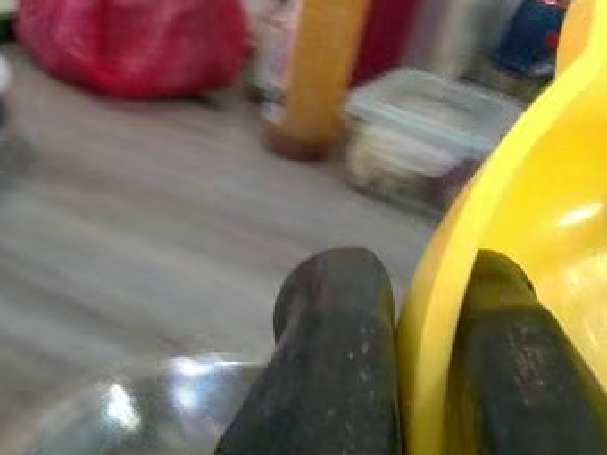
distant one of the surface at (573, 322), the surface at (443, 418): surface at (573, 322)
far object the surface at (113, 234) vs the surface at (165, 54): surface at (165, 54)
the surface at (75, 254) or the surface at (234, 38) farther away: surface at (234, 38)
